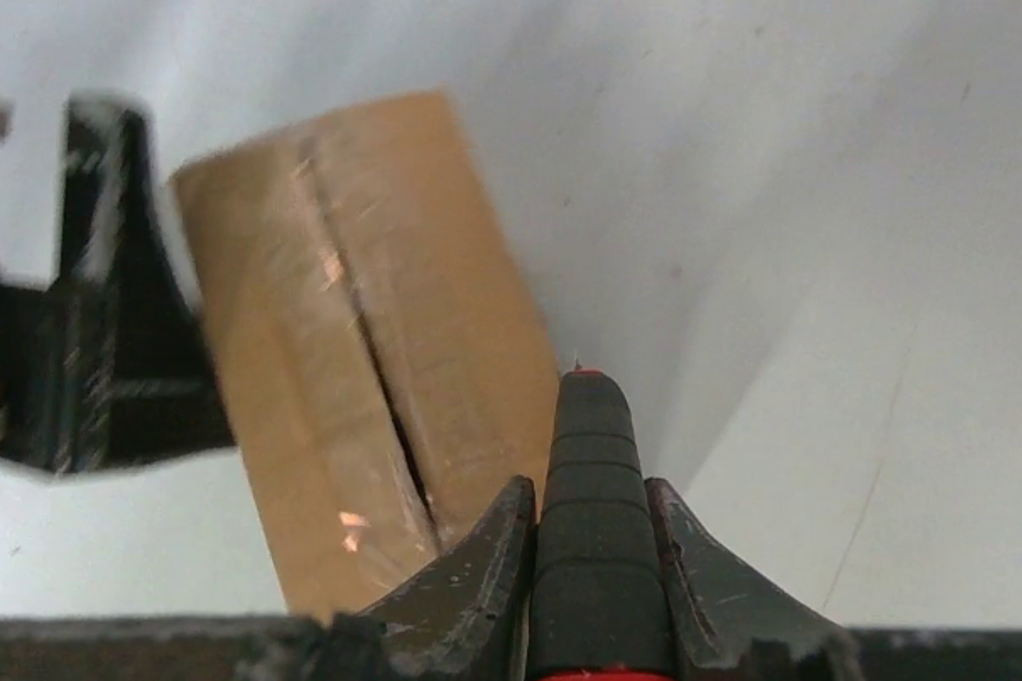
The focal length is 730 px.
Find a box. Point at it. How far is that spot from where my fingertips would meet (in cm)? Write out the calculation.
Where the fingertips would meet: pixel (590, 494), depth ≈ 14.9 cm
Box: pixel (375, 333), depth ≈ 21.2 cm
Forward = object depth − fingertip depth = 21.2 − 14.9 = 6.3 cm
Right of the fingertips ≈ -6.3 cm
Down from the fingertips ≈ -3.9 cm
Distance = √(forward² + right² + down²) = √(6.3² + (-6.3)² + (-3.9)²) = 9.7 cm
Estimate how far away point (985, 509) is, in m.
0.31
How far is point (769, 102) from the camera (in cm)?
35.9
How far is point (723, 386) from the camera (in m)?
0.33
